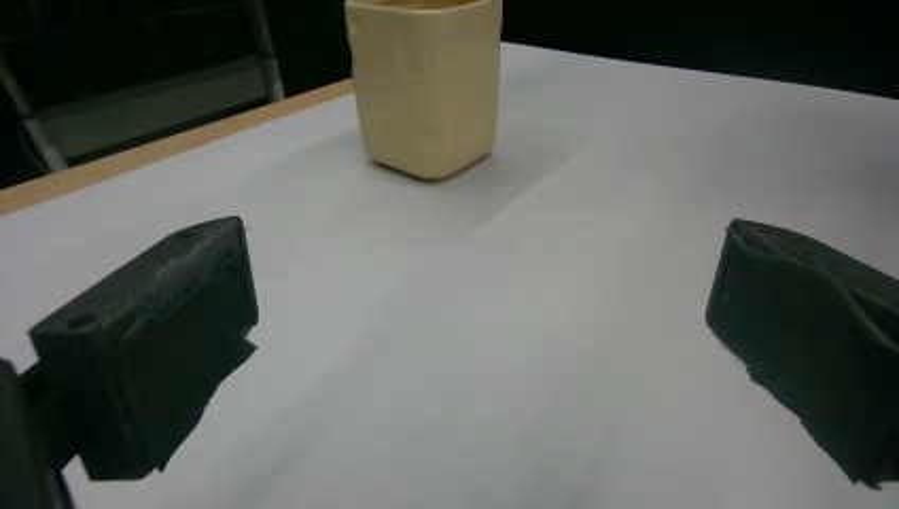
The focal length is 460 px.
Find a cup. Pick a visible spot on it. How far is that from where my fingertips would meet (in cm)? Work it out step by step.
Where the fingertips would meet: pixel (470, 234), depth ≈ 10.8 cm
Cup: pixel (422, 41), depth ≈ 26.4 cm
Forward = object depth − fingertip depth = 26.4 − 10.8 = 15.6 cm
Right of the fingertips ≈ -2.0 cm
Down from the fingertips ≈ -11.8 cm
Total distance = √(forward² + right² + down²) = √(15.6² + (-2.0)² + (-11.8)²) = 19.7 cm
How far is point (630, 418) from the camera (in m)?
0.173
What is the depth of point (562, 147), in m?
0.371
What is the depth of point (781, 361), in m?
0.067
